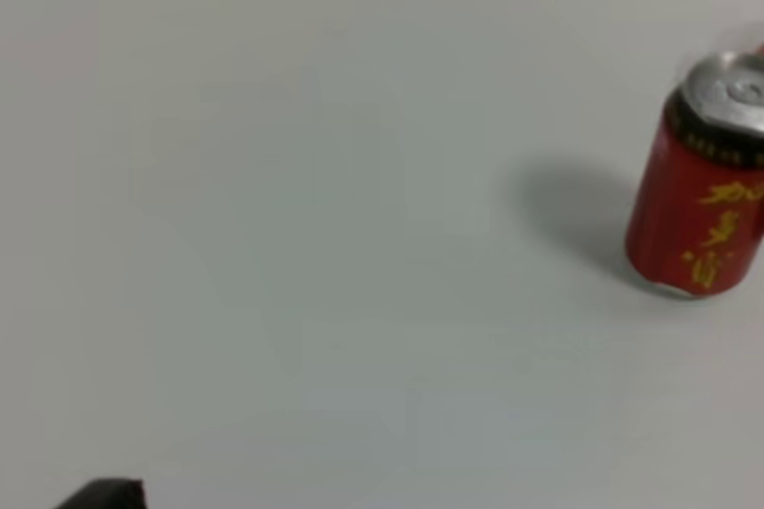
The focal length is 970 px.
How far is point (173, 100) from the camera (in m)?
0.58
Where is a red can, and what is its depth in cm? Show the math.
Position in the image: (718, 178)
Opposite edges: (680, 292), (759, 55)
Apparent span = √((759 - 680)² + (292 - 55)²) = 250 px
Physical span ≈ 12.0 cm
Depth = focal length · physical span / apparent span = 970 · 12.0 / 250 = 46.6 cm
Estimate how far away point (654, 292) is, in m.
0.50
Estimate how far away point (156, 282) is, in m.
0.49
